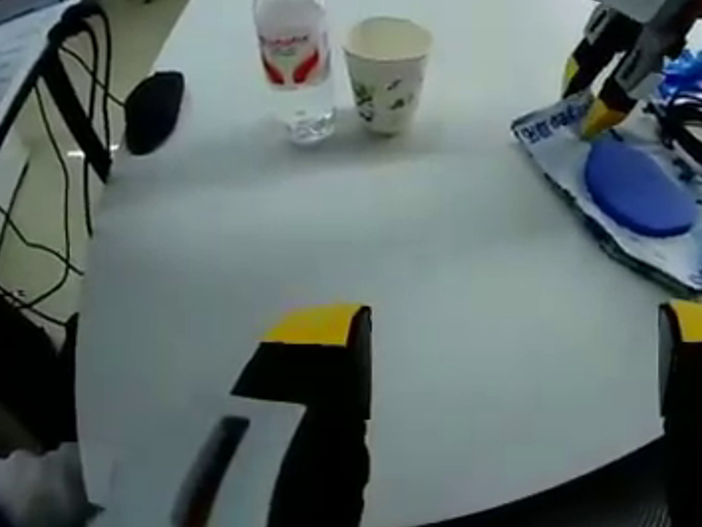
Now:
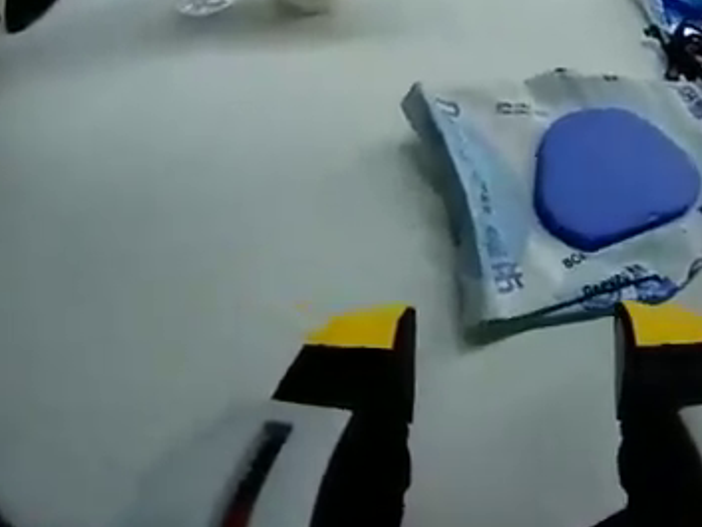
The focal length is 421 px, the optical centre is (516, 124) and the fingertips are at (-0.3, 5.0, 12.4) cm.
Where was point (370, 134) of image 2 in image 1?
[449, 221]
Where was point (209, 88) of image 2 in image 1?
[327, 197]
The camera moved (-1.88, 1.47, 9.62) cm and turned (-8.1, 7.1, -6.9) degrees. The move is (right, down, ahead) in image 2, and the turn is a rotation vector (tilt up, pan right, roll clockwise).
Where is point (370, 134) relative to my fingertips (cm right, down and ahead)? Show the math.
In image 1: (449, 221)
Lens distortion: too large to triangulate
Estimated depth ≈ 19.1 cm
Right of the camera ≈ -6.9 cm
Down from the camera ≈ 0.5 cm
Offset = (right, down, depth) − fingertips = (-6.9, 0.5, 19.1) − (-0.3, 5.0, 12.4) = (-6.6, -4.5, 6.7) cm
Would closing now pinch that exact spot? no
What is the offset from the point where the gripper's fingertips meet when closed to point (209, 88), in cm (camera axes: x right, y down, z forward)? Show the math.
In image 1: (327, 197)
Lens distortion: too large to triangulate
Estimated depth ≈ 17.0 cm
Right of the camera ≈ -15.4 cm
Down from the camera ≈ -1.8 cm
Offset = (right, down, depth) − fingertips = (-15.4, -1.8, 17.0) − (-0.3, 5.0, 12.4) = (-15.1, -6.8, 4.6) cm
Would closing now pinch that exact spot? no
